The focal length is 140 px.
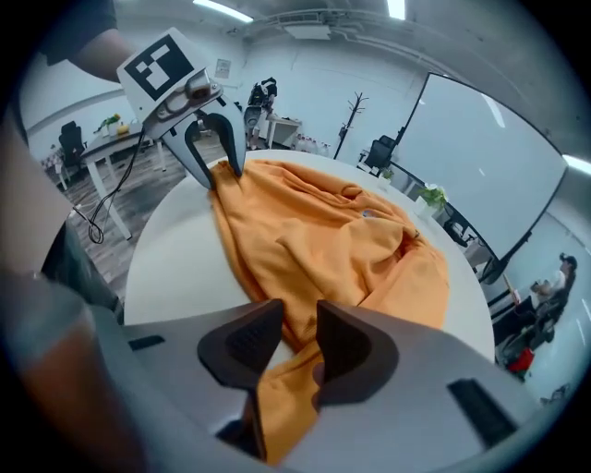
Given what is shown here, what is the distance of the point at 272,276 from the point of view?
4.90 inches

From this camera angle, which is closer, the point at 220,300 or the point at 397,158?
the point at 220,300

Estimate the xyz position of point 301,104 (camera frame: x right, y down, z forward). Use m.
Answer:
(0.026, -2.955, 2.504)

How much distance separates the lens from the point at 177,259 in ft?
0.38

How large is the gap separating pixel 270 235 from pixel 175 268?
4.19 inches

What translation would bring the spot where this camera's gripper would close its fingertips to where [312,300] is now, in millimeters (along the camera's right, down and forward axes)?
(18, 6, 10)

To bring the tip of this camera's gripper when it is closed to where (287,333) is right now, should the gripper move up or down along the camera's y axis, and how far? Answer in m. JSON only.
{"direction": "down", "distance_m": 0.038}

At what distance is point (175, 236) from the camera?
13.2 centimetres

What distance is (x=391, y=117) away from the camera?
1.86 m

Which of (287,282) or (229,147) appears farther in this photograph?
(229,147)

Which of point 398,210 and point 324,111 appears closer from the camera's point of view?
point 398,210

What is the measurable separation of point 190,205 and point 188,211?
1.3cm

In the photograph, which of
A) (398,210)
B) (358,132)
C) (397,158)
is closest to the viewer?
(398,210)

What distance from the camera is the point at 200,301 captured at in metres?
0.10

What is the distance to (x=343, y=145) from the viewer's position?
8.413 ft

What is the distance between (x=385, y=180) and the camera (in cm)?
52.7

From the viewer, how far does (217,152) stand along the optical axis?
2.20m

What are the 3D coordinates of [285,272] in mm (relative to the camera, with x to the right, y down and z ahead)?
(-13, 35, 126)

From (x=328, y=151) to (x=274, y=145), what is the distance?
1.47m

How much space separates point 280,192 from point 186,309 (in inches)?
7.46

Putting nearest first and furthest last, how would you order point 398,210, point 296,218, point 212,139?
point 296,218
point 398,210
point 212,139

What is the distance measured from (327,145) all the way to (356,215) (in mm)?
3111

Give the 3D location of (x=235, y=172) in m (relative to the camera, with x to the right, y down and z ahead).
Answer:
(-0.097, -0.092, 0.186)

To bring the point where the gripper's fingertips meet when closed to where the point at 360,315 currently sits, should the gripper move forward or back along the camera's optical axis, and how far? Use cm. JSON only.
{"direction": "back", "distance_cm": 4.1}

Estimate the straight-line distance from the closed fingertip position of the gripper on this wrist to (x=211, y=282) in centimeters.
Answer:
7.6

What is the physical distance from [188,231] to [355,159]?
317.6 centimetres

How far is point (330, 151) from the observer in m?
2.77
